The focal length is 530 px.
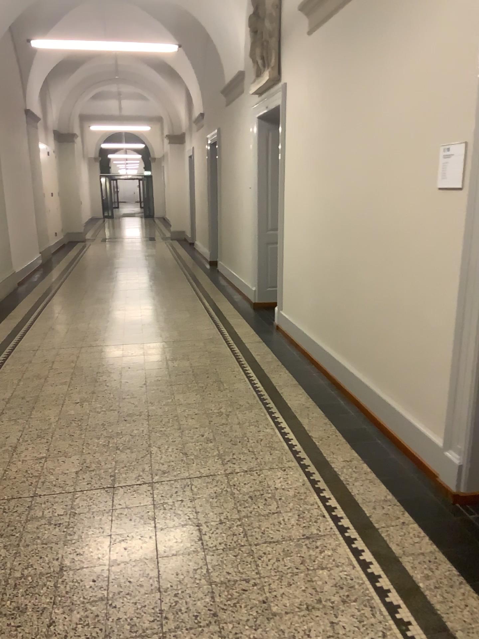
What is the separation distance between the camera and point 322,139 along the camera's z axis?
169 inches

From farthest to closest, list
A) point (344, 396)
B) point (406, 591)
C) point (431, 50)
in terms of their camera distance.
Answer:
point (344, 396) → point (431, 50) → point (406, 591)

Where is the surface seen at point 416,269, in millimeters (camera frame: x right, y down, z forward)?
(998, -240, 2959)

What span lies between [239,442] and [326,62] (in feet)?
9.70

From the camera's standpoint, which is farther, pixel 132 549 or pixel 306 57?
pixel 306 57

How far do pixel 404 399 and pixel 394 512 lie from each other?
2.79 ft

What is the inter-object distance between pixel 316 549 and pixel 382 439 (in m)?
1.16

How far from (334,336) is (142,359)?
1732mm

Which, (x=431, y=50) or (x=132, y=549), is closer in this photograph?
(x=132, y=549)

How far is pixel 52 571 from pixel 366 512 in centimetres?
144

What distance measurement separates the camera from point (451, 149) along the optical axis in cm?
257

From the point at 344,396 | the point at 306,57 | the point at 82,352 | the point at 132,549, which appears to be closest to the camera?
the point at 132,549

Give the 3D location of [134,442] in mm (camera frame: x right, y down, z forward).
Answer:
(-640, 798, 3260)

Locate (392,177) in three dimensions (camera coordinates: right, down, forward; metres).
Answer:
(0.93, -0.82, 3.20)

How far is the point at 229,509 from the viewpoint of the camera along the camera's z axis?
8.48 feet

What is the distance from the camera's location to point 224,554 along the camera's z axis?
226 centimetres

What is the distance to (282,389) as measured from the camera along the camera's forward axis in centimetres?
408

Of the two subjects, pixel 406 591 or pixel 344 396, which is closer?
pixel 406 591

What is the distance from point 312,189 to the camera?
4.58 m

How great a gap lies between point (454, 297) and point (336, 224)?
168 cm

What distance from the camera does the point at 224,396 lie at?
3.95 metres

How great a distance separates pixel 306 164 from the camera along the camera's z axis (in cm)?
466

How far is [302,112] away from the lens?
15.4ft
